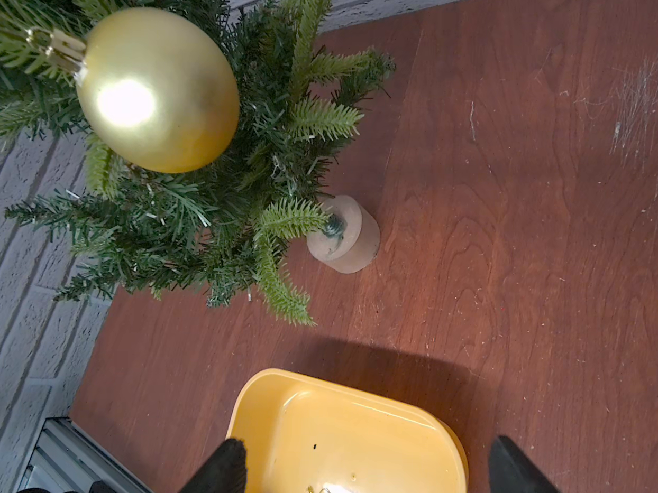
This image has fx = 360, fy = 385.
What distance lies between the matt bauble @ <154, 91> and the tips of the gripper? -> 13.3 cm
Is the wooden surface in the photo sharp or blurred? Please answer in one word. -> Sharp
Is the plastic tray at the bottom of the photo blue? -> No, the tray is yellow.
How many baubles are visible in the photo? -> There is one bauble visible.
